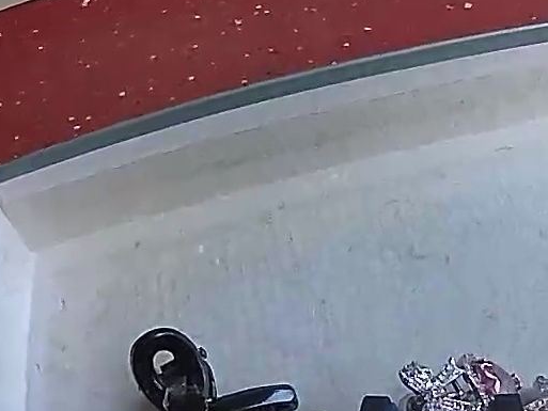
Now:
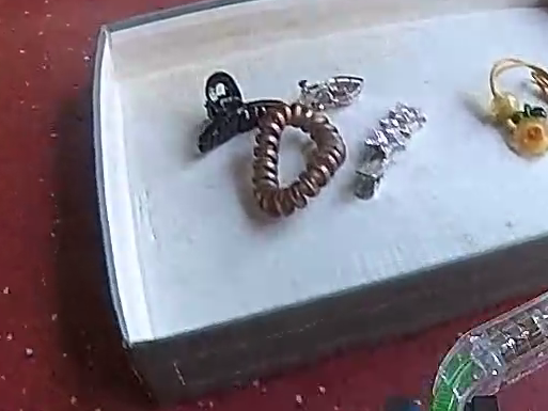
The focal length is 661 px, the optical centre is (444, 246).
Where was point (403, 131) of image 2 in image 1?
out of view
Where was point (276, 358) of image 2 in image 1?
out of view
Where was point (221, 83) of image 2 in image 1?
[178, 351]
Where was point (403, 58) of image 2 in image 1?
out of view
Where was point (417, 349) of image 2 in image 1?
out of view
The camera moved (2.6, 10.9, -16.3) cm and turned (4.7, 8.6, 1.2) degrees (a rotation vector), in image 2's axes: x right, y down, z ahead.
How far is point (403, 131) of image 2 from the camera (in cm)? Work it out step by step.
Same point in image 1: out of view, so can't triangulate
Depth by eye ≈ 29.4 cm
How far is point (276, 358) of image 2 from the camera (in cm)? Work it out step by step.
Same point in image 1: out of view, so can't triangulate
Depth by eye ≈ 20.5 cm
